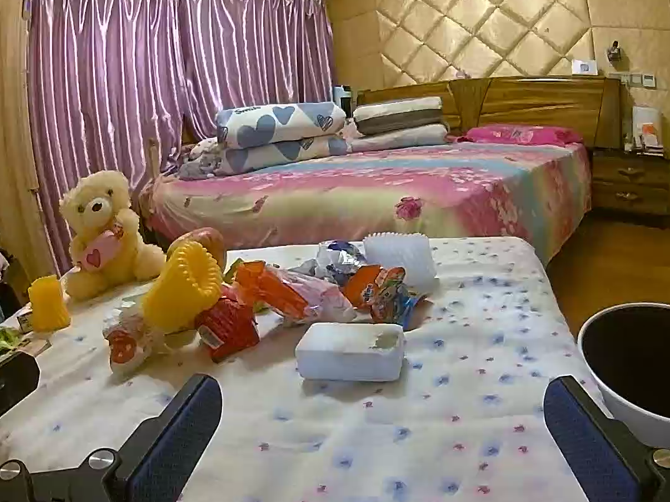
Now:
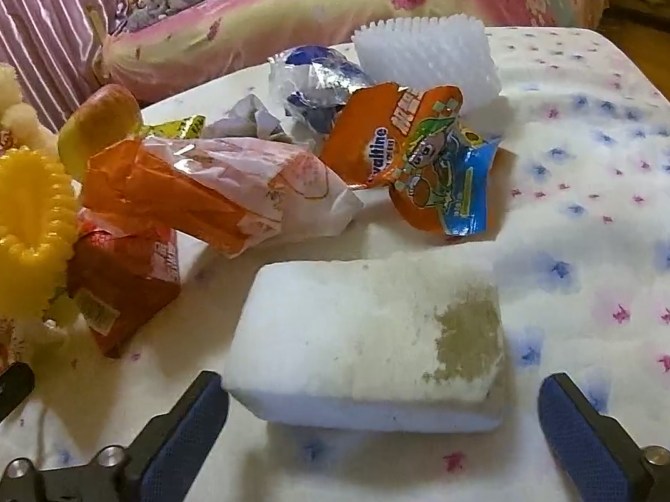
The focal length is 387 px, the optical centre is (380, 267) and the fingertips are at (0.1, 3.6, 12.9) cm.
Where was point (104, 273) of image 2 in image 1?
[220, 320]
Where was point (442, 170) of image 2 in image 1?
[394, 305]
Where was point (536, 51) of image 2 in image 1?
[470, 253]
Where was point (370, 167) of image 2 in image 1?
[362, 300]
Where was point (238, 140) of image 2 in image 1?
[308, 276]
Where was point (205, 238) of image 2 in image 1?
[287, 312]
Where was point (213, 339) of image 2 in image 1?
[276, 359]
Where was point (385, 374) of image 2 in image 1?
[357, 346]
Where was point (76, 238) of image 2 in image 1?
[218, 297]
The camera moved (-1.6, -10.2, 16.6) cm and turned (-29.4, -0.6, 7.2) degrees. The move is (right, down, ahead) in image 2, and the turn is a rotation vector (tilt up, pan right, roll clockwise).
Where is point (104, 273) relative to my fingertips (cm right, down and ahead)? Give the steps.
Same point in image 1: (220, 320)
Lens distortion: too large to triangulate
Depth ≈ 13.5 cm
Right of the camera ≈ -11.9 cm
Down from the camera ≈ 0.2 cm
From the fingertips = (right, down, depth) - fingertips = (-11.9, 0.2, 13.5) - (0.1, 3.6, 12.9) = (-12.0, -3.4, 0.6) cm
If I closed now, would that point be between the fingertips? no
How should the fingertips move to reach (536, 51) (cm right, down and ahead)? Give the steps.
Same point in image 1: (470, 253)
Lens distortion: too large to triangulate
Depth ≈ 23.5 cm
Right of the camera ≈ 11.4 cm
Down from the camera ≈ -15.9 cm
From the fingertips = (right, down, depth) - fingertips = (11.4, -15.9, 23.5) - (0.1, 3.6, 12.9) = (11.3, -19.5, 10.6) cm
If I closed now, would that point be between the fingertips? no
